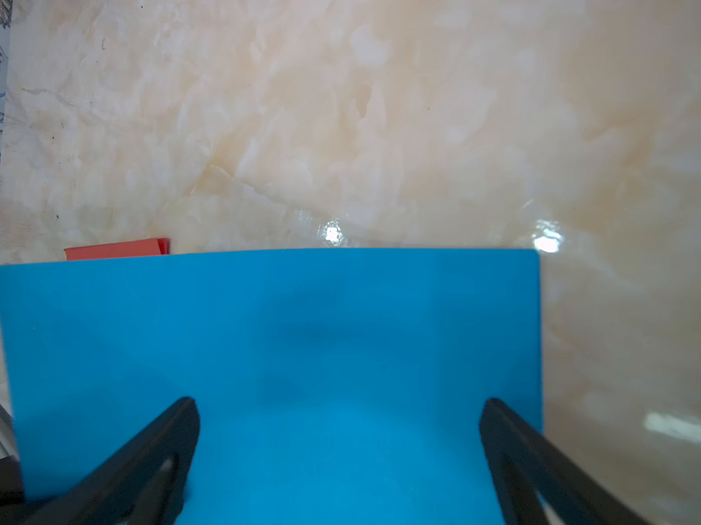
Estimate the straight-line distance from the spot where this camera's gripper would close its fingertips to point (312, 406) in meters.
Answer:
0.044

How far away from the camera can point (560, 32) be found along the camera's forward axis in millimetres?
101

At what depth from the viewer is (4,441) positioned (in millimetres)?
382

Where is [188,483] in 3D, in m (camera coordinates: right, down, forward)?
(-0.084, 0.107, 0.152)

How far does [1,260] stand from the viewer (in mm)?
439

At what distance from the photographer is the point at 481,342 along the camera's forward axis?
0.106 meters

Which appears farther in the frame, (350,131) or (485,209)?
(350,131)

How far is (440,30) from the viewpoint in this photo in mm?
121

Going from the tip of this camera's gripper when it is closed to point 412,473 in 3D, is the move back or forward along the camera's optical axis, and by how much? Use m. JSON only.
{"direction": "forward", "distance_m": 0.019}

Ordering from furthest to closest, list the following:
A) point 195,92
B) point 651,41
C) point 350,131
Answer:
point 195,92 → point 350,131 → point 651,41

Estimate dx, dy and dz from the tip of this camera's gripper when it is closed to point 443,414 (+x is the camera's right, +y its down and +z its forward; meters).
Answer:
(0.037, 0.004, 0.014)

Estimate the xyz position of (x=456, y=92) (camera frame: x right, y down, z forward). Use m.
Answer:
(0.042, -0.063, 0.117)

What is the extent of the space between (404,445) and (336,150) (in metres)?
0.124

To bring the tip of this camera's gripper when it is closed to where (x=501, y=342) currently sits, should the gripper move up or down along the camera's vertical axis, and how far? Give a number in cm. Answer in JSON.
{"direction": "up", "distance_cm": 2.3}

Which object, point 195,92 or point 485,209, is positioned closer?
point 485,209

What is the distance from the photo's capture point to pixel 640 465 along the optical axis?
0.293ft

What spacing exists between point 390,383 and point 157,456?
0.079 meters

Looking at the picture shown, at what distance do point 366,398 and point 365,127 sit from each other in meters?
0.112

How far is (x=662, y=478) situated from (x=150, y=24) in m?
0.387

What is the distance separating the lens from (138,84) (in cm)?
24.5

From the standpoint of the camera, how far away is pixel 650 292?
89 mm

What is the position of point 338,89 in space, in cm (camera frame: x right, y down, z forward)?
(-0.6, -8.1, 14.4)

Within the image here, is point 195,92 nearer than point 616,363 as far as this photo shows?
No

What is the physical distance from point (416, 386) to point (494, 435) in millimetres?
30

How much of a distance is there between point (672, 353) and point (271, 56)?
0.209m

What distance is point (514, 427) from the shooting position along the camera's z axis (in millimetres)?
82

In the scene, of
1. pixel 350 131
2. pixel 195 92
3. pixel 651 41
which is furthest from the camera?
pixel 195 92
